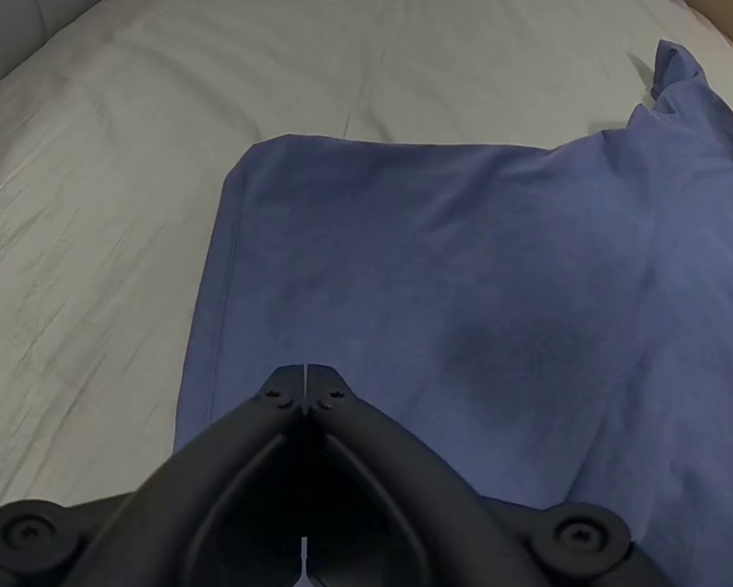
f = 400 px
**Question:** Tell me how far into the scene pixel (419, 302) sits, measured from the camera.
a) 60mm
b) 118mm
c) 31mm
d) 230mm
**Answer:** d

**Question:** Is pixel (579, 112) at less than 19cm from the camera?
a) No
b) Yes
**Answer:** a

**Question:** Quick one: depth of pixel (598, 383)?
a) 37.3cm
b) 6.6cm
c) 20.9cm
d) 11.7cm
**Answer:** c

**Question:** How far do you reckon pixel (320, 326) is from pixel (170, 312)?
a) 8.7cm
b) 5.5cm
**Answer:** a

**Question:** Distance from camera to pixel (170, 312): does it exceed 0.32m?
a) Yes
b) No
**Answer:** b

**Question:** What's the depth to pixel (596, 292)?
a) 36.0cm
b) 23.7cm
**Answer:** b

